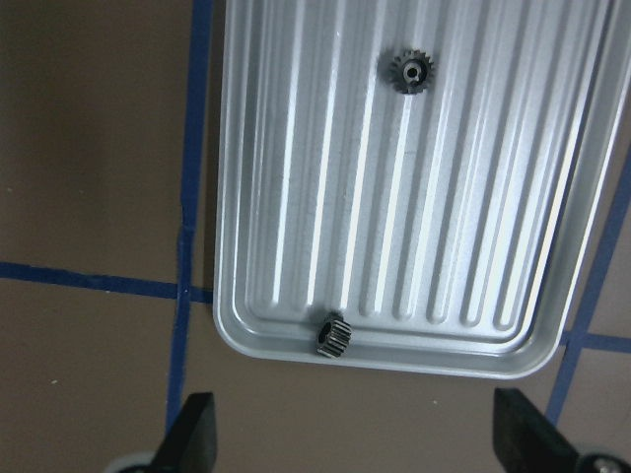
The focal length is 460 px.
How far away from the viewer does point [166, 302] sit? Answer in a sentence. Relative to the camera, point [166, 302] sits at a depth of 26.8 centimeters.
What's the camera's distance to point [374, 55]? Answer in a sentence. Judging by eye, point [374, 55] is 22.9 centimeters from the camera.
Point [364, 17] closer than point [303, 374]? yes
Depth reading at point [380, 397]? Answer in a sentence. Judging by eye, point [380, 397] is 28.5 centimeters from the camera.
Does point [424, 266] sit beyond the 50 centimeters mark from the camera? no
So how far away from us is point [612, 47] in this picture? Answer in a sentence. Point [612, 47] sits 22.7 centimeters from the camera.
